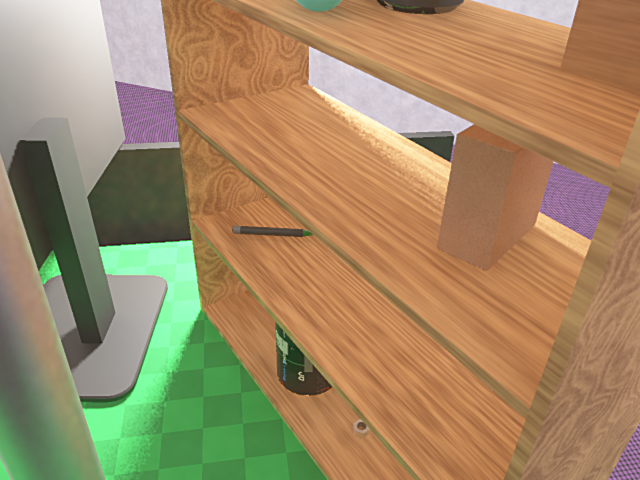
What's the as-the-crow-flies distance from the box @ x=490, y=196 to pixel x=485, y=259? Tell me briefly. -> Close to 1.8 inches.
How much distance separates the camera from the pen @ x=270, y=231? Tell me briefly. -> It's 25.4 inches away.
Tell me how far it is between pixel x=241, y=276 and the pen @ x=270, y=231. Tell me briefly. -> About 3.1 inches, straight-line.
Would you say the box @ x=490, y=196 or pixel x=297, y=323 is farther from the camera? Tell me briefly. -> Probably pixel x=297, y=323.
